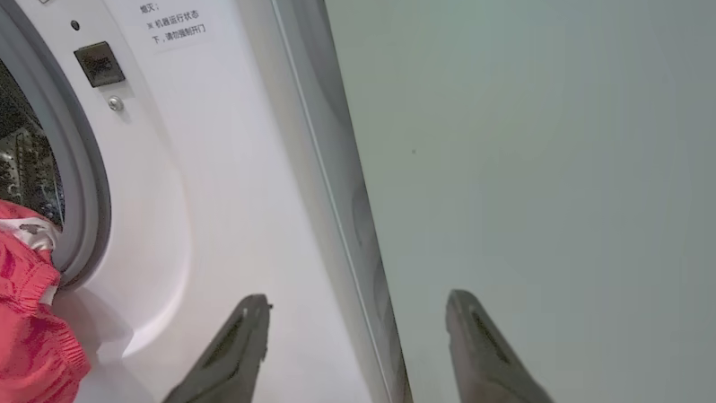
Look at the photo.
The point at 549,334 lies at roughly 319mm from the camera.
The point at 93,137 lies at roughly 285mm from the camera.
The point at 131,363 lies at roughly 397mm from the camera.
The point at 625,353 lies at roughly 323mm from the camera.
The point at 536,114 lies at roughly 229mm from the camera.
The point at 633,209 lies at roughly 255mm from the camera.
